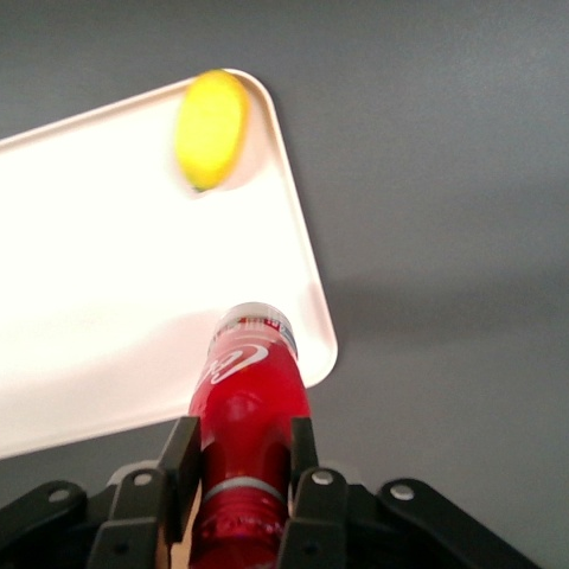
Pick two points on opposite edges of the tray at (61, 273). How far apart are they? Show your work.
Actual size ≈ 26.0 cm
Edges: (54, 123), (135, 427)
Size in pixels = √((135 − 54)² + (427 − 123)²) = 315 px
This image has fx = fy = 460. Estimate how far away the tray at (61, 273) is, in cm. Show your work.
Distance = focal length × actual size ÷ size in pixels = 460 × 26.0 ÷ 315 = 38.0 cm
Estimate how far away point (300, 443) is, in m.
0.128
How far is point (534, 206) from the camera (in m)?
0.350
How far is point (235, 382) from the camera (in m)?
0.166
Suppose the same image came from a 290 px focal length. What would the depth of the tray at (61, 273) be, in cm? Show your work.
Distance = focal length × actual size ÷ size in pixels = 290 × 26.0 ÷ 315 = 23.9 cm
